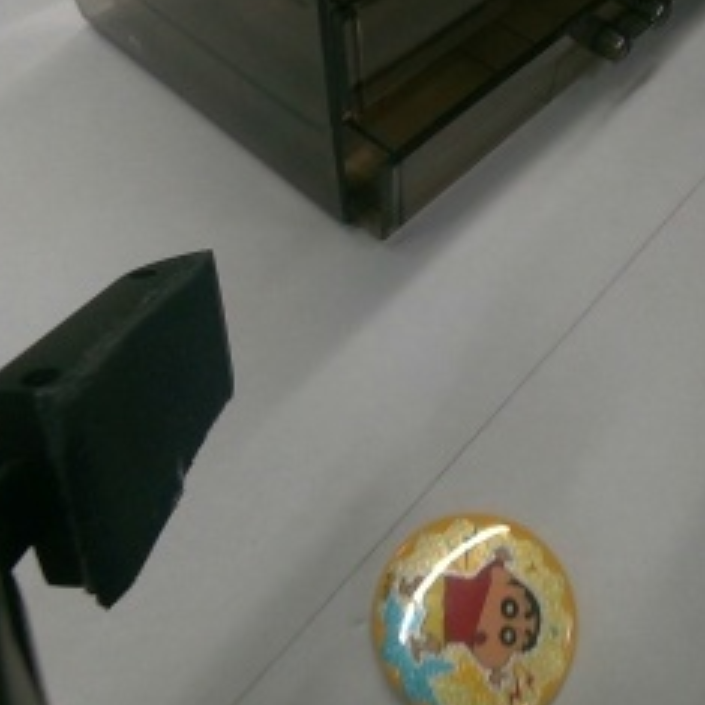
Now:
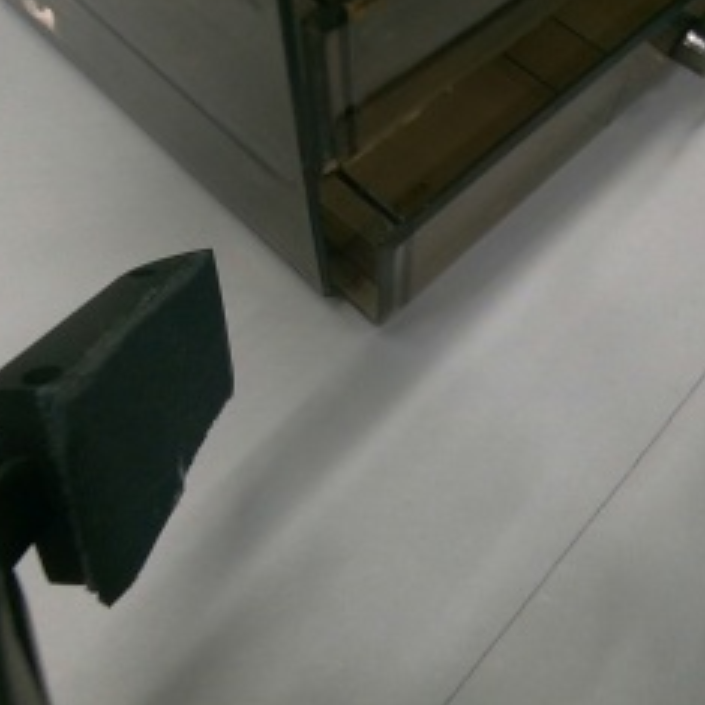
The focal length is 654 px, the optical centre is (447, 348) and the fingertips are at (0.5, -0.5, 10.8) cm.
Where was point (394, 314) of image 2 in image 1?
[395, 231]
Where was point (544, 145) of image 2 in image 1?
[496, 110]
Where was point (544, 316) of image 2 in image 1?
[505, 233]
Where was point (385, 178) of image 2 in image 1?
[383, 127]
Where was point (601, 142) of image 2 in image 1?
[544, 116]
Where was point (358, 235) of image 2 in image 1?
[367, 182]
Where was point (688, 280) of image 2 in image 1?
[611, 208]
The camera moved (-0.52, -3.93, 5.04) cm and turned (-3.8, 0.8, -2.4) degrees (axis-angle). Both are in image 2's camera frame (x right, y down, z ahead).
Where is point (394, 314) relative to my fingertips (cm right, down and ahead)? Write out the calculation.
Match in image 1: (395, 231)
Lens distortion: small
Corrected for the turn = (395, 231) rotated by (3.8, -0.8, 2.4) degrees = (391, 183)
Disparity in y = 183 − 314 = -131 px
Pixels from centre = 183 − 348 = -165 px
Depth = (focal length × move down − pixels from centre × move ahead) ÷ disparity = (654 × (-3.93) − (-165) × 5.04) ÷ (-131) = (-2570.22 − (-831.6)) ÷ (-131) = -1738.62 ÷ (-131) = 13.3 cm
Right of the camera = (x − centre x) × depth ÷ focal length = (394 − 447) × 13.3 ÷ 654 = -1.1 cm
Down from the camera = (y − centre y) × depth ÷ focal length = (314 − 348) × 13.3 ÷ 654 = -0.7 cm
Offset = (right, down, depth) − fingertips = (-1.1, -0.7, 13.3) − (0.5, -0.5, 10.8) = (-1.6, -0.2, 2.5) cm
Between the fingers? no
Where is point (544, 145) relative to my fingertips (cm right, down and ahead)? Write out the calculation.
Match in image 1: (496, 110)
Lens distortion: small
Corrected for the turn = (496, 110) rotated by (3.8, -0.8, 2.4) degrees = (499, 62)
Disparity in y = 62 − 145 = -83 px
Pixels from centre = 62 − 348 = -286 px
Depth = (focal length × move down − pixels from centre × move ahead) ÷ disparity = (654 × (-3.93) − (-286) × 5.04) ÷ (-83) = (-2570.22 − (-1441.44)) ÷ (-83) = -1128.78 ÷ (-83) = 13.6 cm
Right of the camera = (x − centre x) × depth ÷ focal length = (544 − 447) × 13.6 ÷ 654 = 2.0 cm
Down from the camera = (y − centre y) × depth ÷ focal length = (145 − 348) × 13.6 ÷ 654 = -4.2 cm
Offset = (right, down, depth) − fingertips = (2.0, -4.2, 13.6) − (0.5, -0.5, 10.8) = (1.5, -3.7, 2.8) cm
Between the fingers? no
